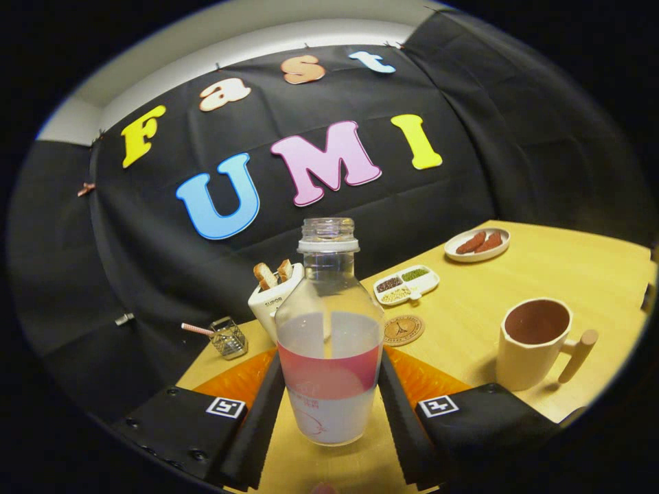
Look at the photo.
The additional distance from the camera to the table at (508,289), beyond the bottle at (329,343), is 25.6 centimeters.
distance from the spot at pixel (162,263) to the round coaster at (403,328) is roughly 82.1 centimeters
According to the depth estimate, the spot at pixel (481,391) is 6.0 centimeters from the camera.
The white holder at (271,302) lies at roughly 39.3 centimeters from the camera.
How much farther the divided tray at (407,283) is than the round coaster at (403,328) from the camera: 16.2 centimeters.
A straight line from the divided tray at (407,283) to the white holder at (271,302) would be 34.5 centimeters long.
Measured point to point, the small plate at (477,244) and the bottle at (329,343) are 64.5 centimeters apart.
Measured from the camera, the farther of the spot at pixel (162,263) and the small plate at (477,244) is the spot at pixel (162,263).
